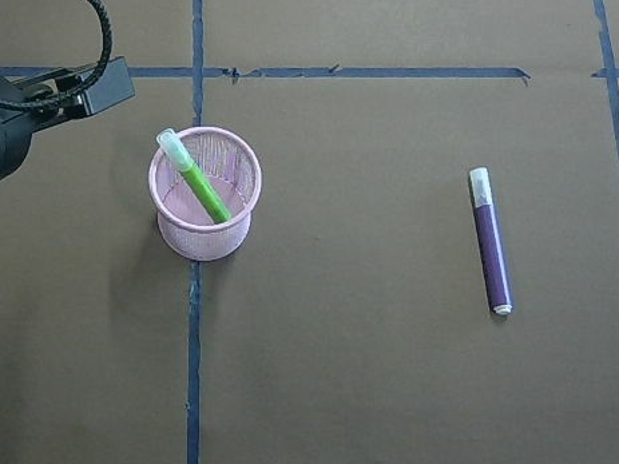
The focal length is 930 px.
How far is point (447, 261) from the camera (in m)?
0.831
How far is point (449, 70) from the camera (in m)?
0.899
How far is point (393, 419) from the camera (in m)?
0.785
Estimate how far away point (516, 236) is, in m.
0.843
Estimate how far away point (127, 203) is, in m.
0.851
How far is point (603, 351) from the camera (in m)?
0.805
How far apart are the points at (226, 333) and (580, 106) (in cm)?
40.3
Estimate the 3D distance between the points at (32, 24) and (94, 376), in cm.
35.0
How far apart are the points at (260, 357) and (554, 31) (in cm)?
43.7
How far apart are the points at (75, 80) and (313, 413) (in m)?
0.376
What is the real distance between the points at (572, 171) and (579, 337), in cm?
15.4
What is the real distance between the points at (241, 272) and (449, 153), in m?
0.225
